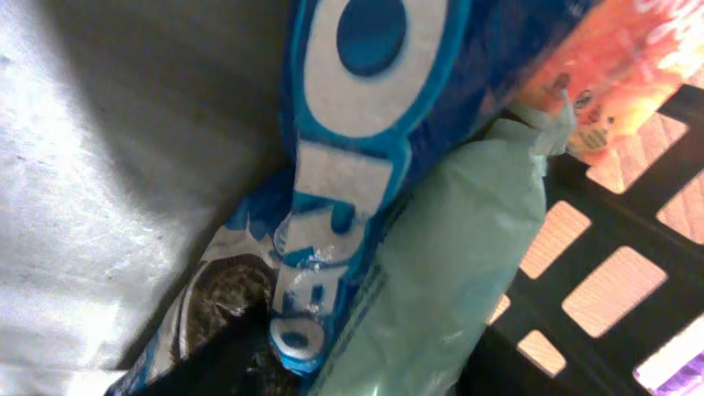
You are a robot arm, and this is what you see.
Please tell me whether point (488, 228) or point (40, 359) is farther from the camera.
point (40, 359)

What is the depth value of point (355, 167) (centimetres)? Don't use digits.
six centimetres

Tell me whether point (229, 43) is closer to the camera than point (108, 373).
yes

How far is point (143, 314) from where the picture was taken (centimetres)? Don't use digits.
eleven centimetres

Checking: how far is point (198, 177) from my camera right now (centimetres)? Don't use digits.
nine centimetres

